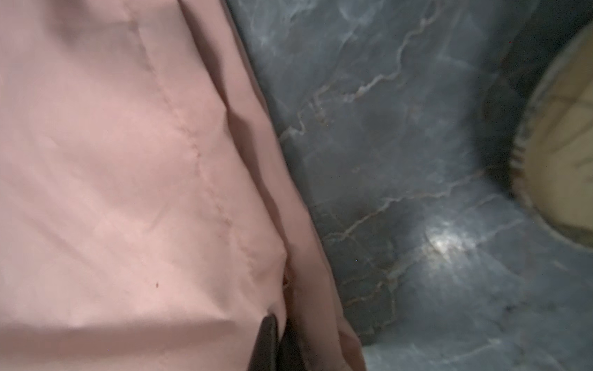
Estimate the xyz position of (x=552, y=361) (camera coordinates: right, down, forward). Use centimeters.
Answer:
(8.4, 5.4, 8.3)

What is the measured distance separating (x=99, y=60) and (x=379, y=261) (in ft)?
0.42

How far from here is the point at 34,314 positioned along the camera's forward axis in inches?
4.94

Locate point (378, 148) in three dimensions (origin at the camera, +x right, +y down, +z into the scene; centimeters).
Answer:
(2.8, -1.2, 8.4)

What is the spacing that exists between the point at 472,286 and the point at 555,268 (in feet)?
0.07

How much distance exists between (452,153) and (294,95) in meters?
0.06

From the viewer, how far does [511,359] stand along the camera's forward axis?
0.282ft

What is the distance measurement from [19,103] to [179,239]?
0.09 m

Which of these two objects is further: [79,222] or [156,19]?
[79,222]

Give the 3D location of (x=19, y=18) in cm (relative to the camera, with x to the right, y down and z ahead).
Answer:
(-11.2, -6.4, 8.8)

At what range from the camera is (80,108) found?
90 millimetres

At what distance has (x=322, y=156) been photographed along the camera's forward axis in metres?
0.09

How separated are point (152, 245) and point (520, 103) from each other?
0.457 feet

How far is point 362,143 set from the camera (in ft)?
0.28

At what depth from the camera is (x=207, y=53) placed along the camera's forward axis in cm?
8.7

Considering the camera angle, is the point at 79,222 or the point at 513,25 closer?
the point at 513,25

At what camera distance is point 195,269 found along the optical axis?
0.10 meters

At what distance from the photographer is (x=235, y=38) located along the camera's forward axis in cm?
8.6

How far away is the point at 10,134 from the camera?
103 mm

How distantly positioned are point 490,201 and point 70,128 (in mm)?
160
